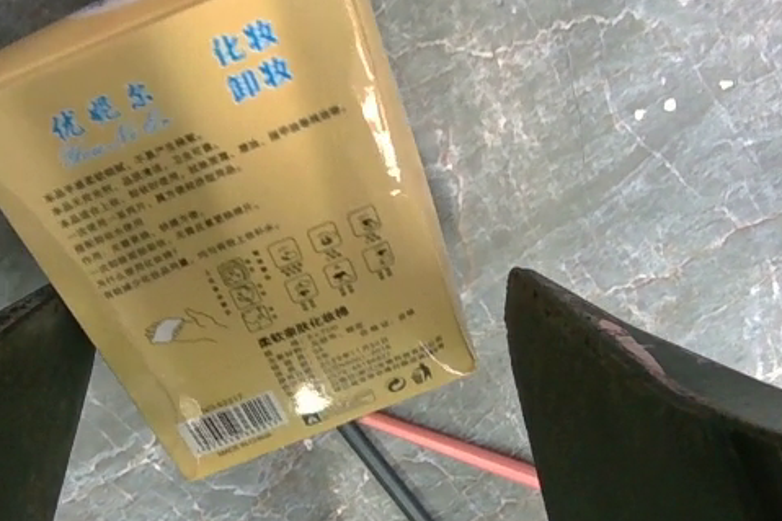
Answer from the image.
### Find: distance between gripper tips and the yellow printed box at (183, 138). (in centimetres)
5.2 cm

